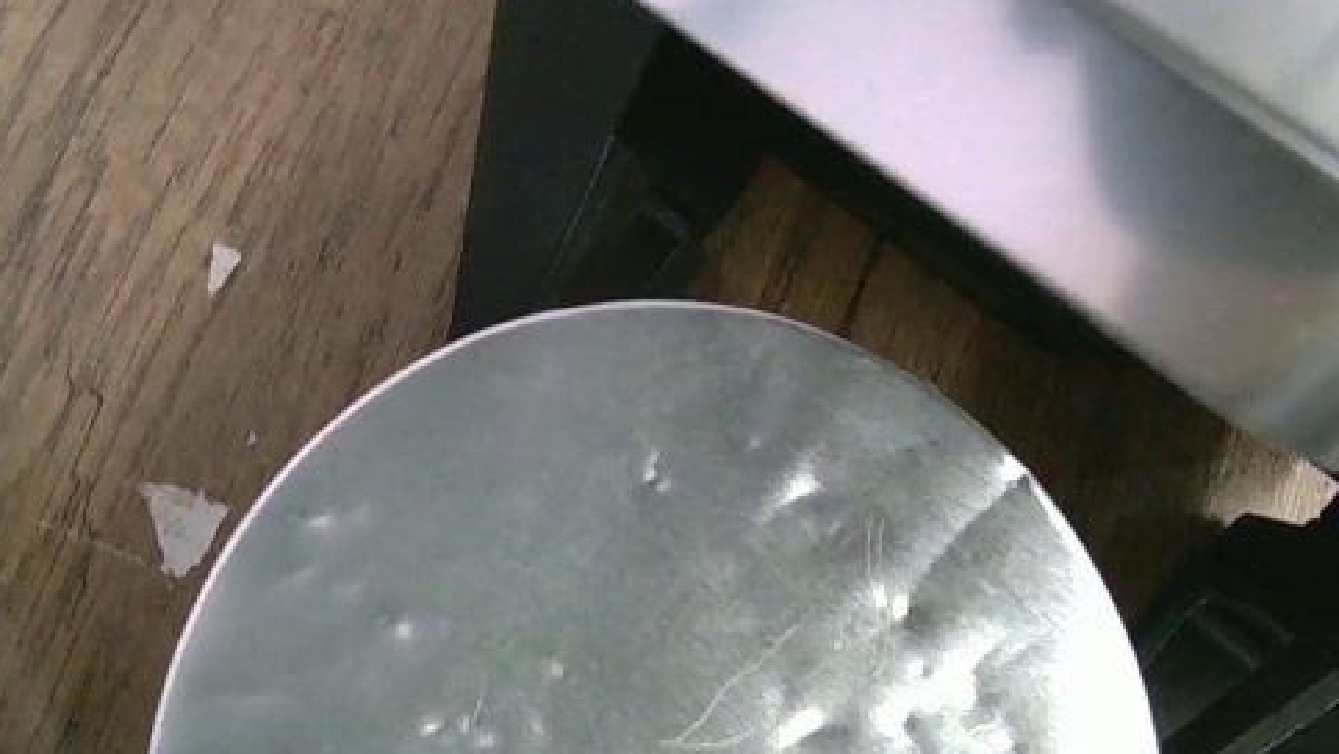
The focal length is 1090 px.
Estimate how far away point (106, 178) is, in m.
0.171
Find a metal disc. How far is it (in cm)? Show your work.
Pixel: (658, 730)
Opposite edges: (162, 711), (1146, 711)
Apparent span = 1146 - 162 = 984 px
True span ≈ 8.0 cm
Distance = focal length × true span / apparent span = 1090 × 8.0 / 984 = 8.9 cm
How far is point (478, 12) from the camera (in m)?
0.174
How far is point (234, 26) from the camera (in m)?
0.175
